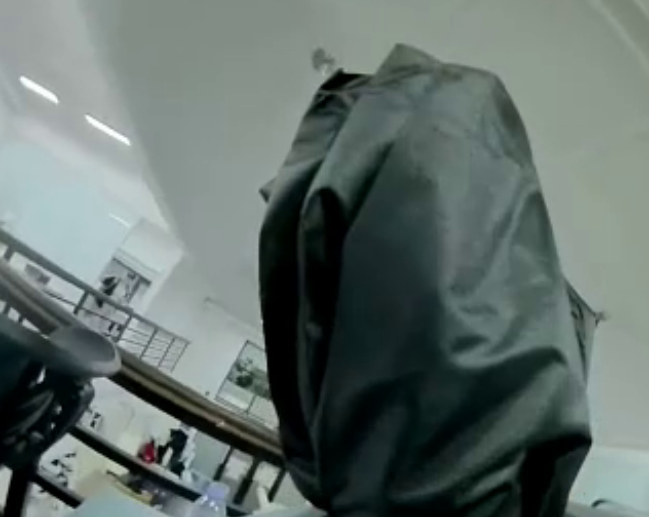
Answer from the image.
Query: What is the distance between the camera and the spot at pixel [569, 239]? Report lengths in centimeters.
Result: Approximately 247.9 centimeters.
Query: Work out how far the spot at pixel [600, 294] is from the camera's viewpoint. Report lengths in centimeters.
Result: Approximately 255.5 centimeters.
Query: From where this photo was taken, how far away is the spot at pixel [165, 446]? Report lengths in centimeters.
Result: Approximately 694.3 centimeters.
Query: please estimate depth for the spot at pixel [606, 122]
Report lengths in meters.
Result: Approximately 1.640 meters.
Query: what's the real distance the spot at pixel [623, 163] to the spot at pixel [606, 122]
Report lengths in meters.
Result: Approximately 0.363 meters.
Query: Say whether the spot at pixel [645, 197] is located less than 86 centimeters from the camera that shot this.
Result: No.
